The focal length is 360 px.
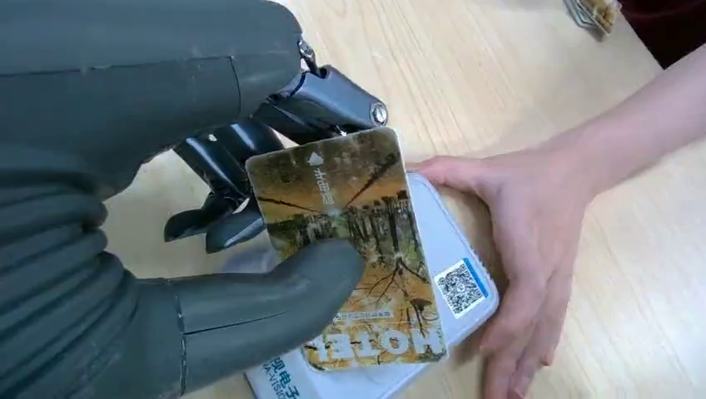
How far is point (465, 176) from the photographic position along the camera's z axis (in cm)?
23.8

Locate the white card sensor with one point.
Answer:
(399, 374)

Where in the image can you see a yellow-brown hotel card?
(385, 270)

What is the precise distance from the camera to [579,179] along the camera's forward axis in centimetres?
23.0
